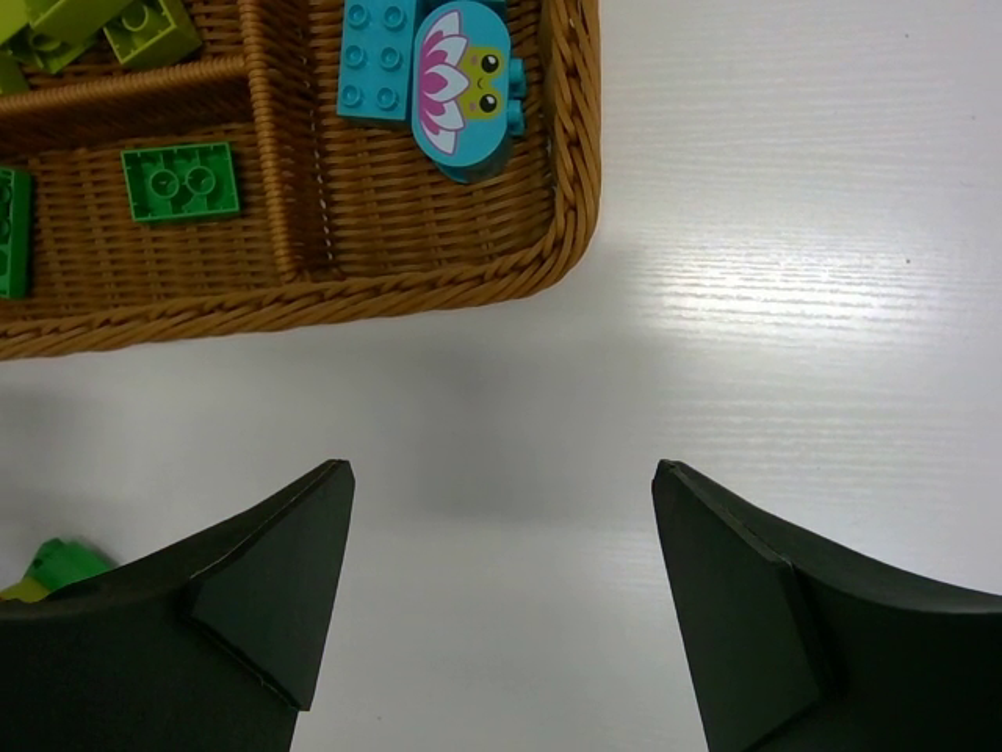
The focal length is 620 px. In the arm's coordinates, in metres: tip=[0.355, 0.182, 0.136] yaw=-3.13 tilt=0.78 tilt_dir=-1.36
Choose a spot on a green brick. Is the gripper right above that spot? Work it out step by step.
Green brick: at (183, 180)
Spot straight below the gripper: (563, 397)
Error right in the picture ≈ -0.177 m
Error up in the picture ≈ 0.104 m
Picture right, in the arm's axes = (cos(yaw), sin(yaw)) = (cos(-3.13), sin(-3.13)) = (-1.000, -0.012)
Picture up, in the arm's axes = (-sin(yaw), cos(yaw)) = (0.012, -1.000)
Move = error right × picture right + error up × picture up = -0.177 × (-1.000, -0.012) + 0.104 × (0.012, -1.000) = (0.178, -0.102) m
Goal = tip + move = (0.355, 0.182) + (0.178, -0.102) = (0.533, 0.080) m
Length of the move = √(0.178² + (-0.102)²) = 0.205 m
Lined up (within 0.02 m)? 0.205 ≥ 0.02, so no
